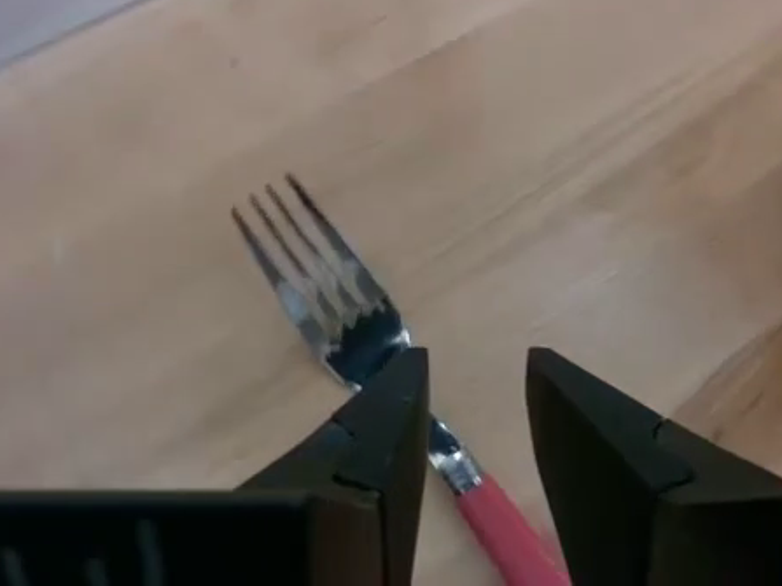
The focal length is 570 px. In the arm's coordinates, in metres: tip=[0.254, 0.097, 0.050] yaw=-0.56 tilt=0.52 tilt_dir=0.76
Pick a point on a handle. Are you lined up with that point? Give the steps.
Handle: at (476, 501)
Where the gripper would land: (437, 371)
Gap right in the picture ~ 0.012 m
Gap up in the picture ~ -0.038 m
Picture right, in the arm's axes = (cos(yaw), sin(yaw)) = (cos(-0.56), sin(-0.56)) = (0.847, -0.531)
Picture up, in the arm's axes = (-sin(yaw), cos(yaw)) = (0.531, 0.847)
Move = gap right * picture right + gap up * picture up = 0.012 * (0.847, -0.531) + (-0.038) * (0.531, 0.847) = (-0.010, -0.039) m
New position = tip + move = (0.254, 0.097) + (-0.010, -0.039) = (0.244, 0.058) m
Distance to move = sqrt((-0.010)**2 + (-0.039)**2) = 0.040 m
Lined up (within 0.02 m)? 0.040 >= 0.02, so no
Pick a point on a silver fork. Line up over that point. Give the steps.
Silver fork: at (333, 298)
Where the gripper would land: (437, 371)
Gap right in the picture ~ -0.031 m
Gap up in the picture ~ 0.021 m
Picture right, in the arm's axes = (cos(yaw), sin(yaw)) = (cos(-0.56), sin(-0.56)) = (0.847, -0.531)
Picture up, in the arm's axes = (-sin(yaw), cos(yaw)) = (0.531, 0.847)
Move = gap right * picture right + gap up * picture up = -0.031 * (0.847, -0.531) + 0.021 * (0.531, 0.847) = (-0.015, 0.034) m
New position = tip + move = (0.254, 0.097) + (-0.015, 0.034) = (0.239, 0.131) m
Distance to move = sqrt((-0.015)**2 + 0.034**2) = 0.037 m
Lined up to begin with (within 0.02 m)? 0.037 >= 0.02, so no
